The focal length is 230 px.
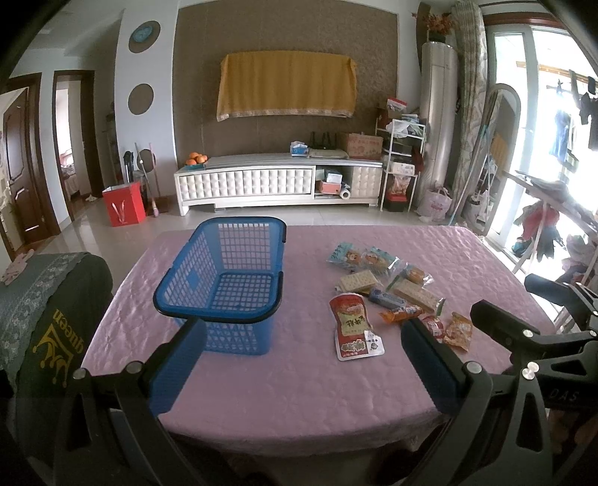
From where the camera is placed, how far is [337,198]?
185.1 cm

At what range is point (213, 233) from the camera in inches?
18.23

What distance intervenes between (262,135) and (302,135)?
34.3 cm

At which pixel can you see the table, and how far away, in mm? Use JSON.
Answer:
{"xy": [299, 396], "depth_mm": 278}

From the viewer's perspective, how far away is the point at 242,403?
0.262 metres

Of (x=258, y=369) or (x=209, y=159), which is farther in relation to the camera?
(x=209, y=159)

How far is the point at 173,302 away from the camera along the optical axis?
30.0cm

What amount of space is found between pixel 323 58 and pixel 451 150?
1395 mm

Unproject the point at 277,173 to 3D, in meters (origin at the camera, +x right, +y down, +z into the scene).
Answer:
(-0.186, -0.585, 1.682)

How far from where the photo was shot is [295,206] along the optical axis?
6.217ft

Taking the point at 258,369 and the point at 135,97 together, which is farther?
the point at 135,97

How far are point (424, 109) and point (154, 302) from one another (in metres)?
2.223

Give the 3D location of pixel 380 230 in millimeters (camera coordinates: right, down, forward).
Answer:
(248, -64, 699)

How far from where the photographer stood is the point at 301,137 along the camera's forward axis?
183.0 cm

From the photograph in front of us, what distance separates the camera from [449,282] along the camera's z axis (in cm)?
49.0

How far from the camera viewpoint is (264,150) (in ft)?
6.111

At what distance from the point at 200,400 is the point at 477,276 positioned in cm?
70.4

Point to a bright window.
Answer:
[553, 112]

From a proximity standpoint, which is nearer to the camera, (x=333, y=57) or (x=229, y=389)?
(x=229, y=389)

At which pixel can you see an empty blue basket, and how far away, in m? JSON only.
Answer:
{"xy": [224, 277], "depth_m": 0.487}
